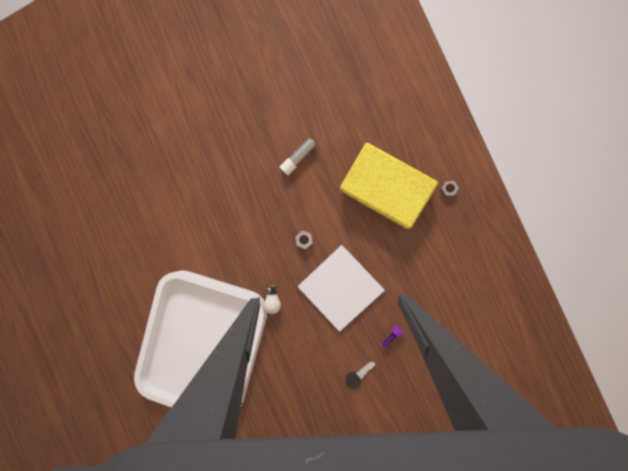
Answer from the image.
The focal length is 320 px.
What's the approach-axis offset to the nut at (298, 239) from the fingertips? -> 26.5cm more.
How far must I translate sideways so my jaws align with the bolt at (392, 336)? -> Around 9.7cm right.
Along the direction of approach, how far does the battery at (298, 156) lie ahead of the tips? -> Roughly 29.8cm ahead of the tips.
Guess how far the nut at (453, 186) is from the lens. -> The nut at (453, 186) sits about 37.6cm away.
